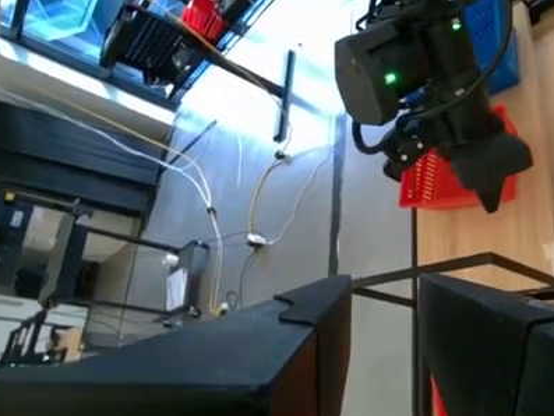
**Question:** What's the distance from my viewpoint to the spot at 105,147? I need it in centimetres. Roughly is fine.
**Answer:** Close to 391 cm.

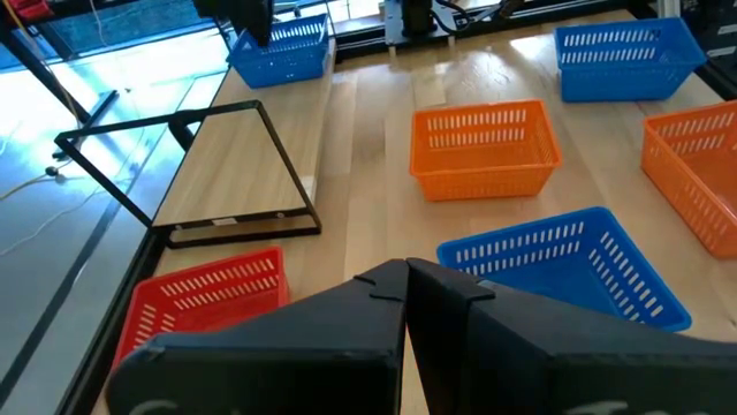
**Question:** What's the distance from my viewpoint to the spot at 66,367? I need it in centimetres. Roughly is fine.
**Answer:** Close to 149 cm.

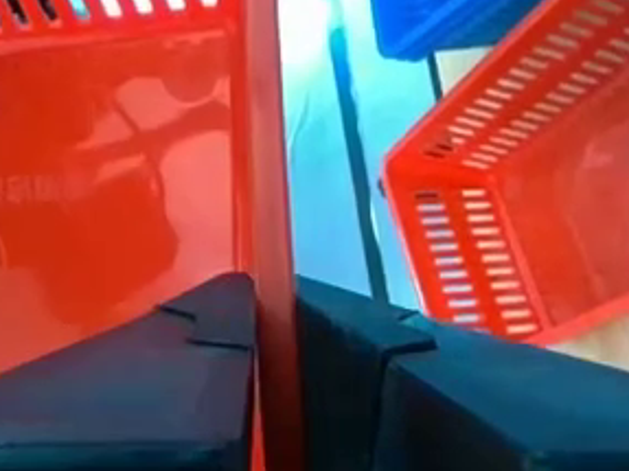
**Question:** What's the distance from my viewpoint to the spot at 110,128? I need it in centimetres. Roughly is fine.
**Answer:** Close to 19 cm.

